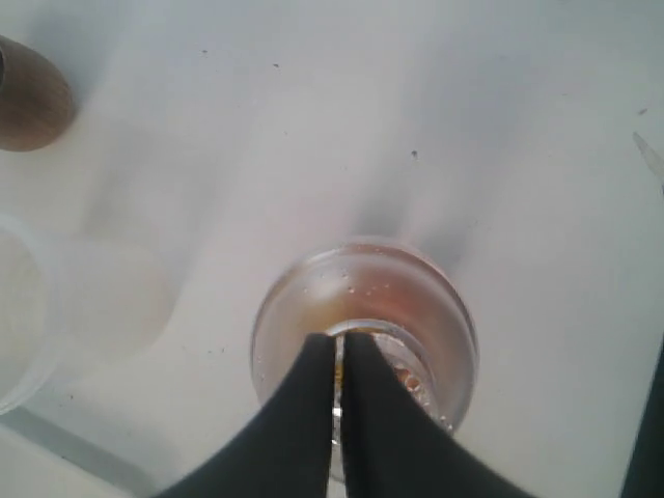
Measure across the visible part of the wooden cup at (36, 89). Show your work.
Real span ≈ 6.7 cm
Endpoints: (36, 53), (36, 147)
Span in pixels = 147 - 53 = 94 px
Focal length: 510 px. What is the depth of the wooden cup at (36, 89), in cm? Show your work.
Depth = focal length × real span / span in pixels = 510 × 6.7 / 94 = 36.4 cm
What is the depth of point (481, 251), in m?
0.35
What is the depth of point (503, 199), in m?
0.35
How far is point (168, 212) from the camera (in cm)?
37.8
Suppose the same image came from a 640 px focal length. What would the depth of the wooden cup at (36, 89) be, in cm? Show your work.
Depth = focal length × real span / span in pixels = 640 × 6.7 / 94 = 45.6 cm
